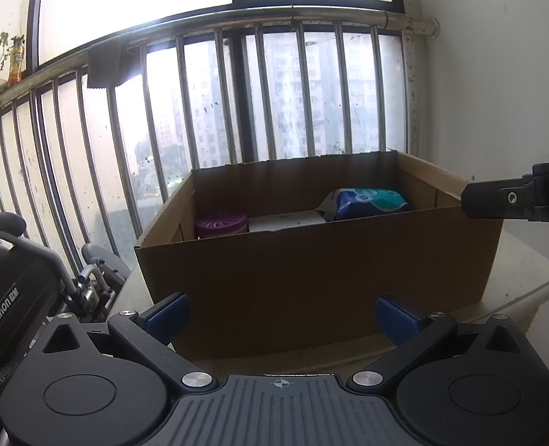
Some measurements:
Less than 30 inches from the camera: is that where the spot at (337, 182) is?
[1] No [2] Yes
2
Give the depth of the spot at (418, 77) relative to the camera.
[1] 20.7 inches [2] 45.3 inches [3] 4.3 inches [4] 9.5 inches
2
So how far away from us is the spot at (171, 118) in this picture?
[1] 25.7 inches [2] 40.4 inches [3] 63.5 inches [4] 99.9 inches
2
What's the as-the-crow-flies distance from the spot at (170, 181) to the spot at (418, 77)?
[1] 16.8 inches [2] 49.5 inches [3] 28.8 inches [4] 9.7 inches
2
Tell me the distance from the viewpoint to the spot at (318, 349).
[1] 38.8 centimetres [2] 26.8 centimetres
2
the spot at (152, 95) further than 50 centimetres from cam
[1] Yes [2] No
1
